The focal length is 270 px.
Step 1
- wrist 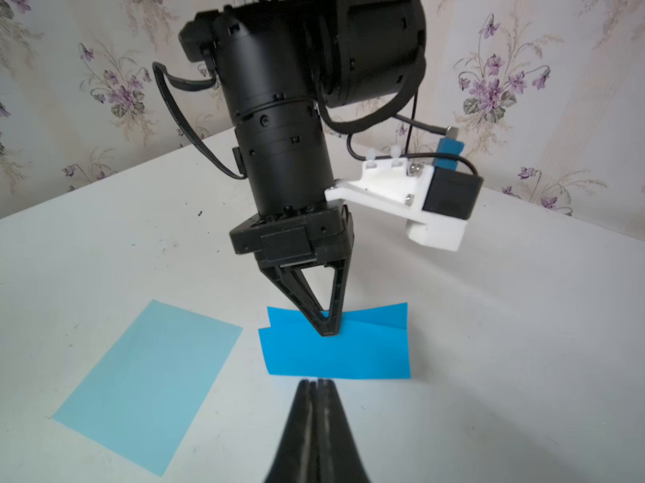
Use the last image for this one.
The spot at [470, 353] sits 24.9 cm from the camera.
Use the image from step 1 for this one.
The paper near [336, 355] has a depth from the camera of 22.8 cm.
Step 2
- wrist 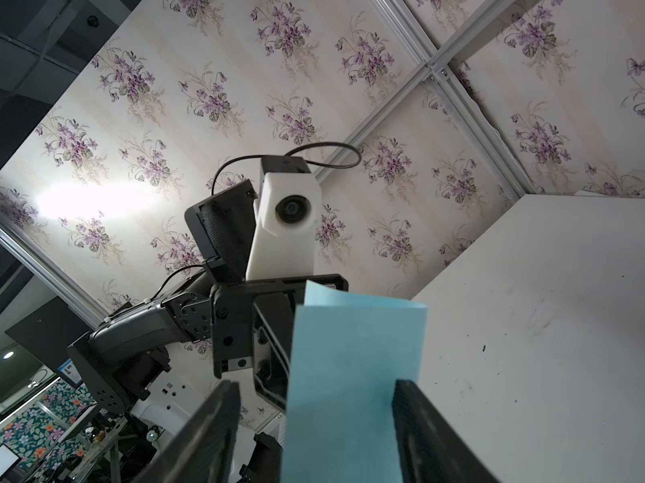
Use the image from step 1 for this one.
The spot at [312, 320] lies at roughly 20.9 cm from the camera.
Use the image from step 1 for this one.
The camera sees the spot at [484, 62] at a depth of 40.5 cm.
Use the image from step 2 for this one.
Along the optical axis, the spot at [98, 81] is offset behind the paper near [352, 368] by 53.1 cm.
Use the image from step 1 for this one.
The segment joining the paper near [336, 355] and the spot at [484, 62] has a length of 43.9 cm.
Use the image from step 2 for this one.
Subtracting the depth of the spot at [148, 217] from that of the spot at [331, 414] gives -60.0 cm.
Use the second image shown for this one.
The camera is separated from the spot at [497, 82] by 59.3 cm.
